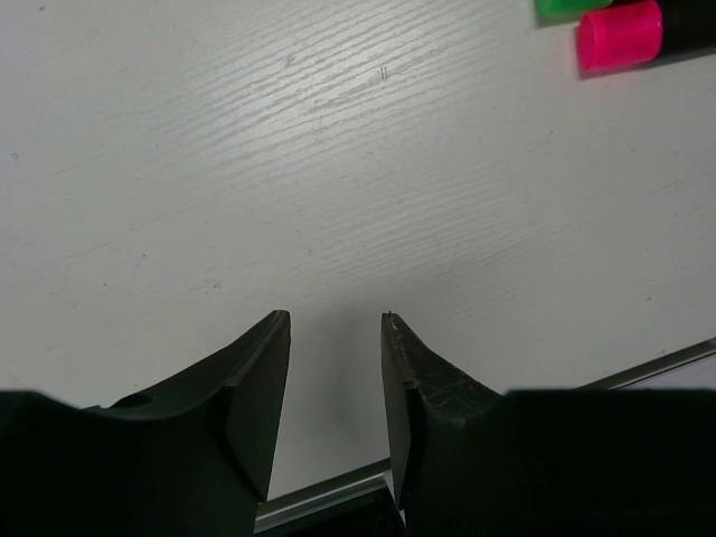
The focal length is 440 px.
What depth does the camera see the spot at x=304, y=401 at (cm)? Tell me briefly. Maybe 25.5 cm.
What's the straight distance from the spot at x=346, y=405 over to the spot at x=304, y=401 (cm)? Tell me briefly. It comes to 2.4 cm.
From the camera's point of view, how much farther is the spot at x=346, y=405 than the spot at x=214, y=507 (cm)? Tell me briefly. It's 18.2 cm deeper.
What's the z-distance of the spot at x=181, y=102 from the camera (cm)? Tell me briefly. I'd say 22.5 cm.
